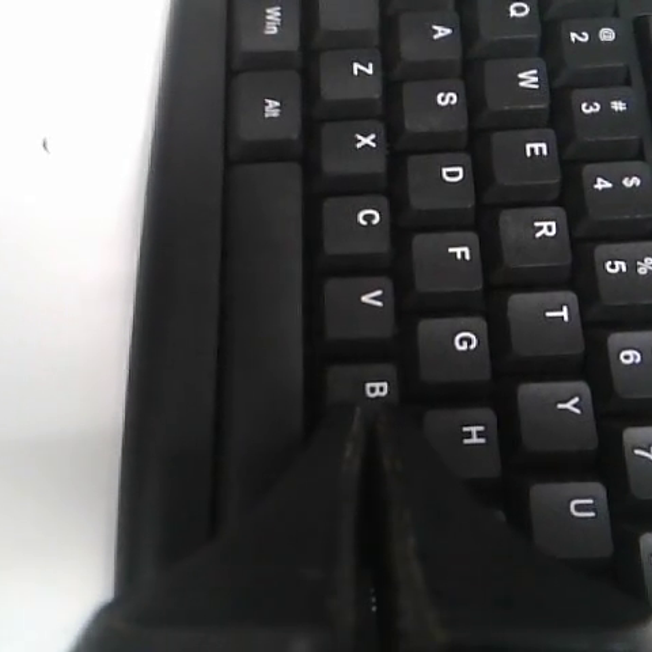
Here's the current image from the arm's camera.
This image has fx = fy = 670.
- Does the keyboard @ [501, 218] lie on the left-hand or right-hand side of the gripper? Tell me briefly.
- Right, I think.
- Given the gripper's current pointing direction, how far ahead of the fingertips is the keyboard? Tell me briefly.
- Still 4.1 centimetres.
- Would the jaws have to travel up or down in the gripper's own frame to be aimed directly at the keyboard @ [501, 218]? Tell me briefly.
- It's up.
